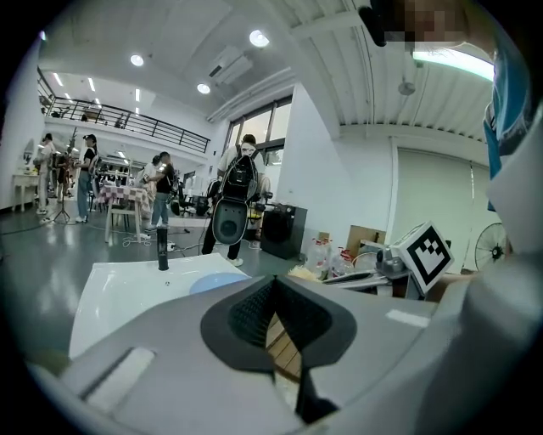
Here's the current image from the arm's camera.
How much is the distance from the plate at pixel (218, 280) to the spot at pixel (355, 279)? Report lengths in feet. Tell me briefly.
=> 1.4 ft
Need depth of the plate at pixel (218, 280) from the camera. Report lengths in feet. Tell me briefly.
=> Approximately 1.3 ft.
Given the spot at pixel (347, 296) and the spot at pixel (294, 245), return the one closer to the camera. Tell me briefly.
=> The spot at pixel (347, 296) is closest.
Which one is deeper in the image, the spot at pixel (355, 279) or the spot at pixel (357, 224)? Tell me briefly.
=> The spot at pixel (357, 224).
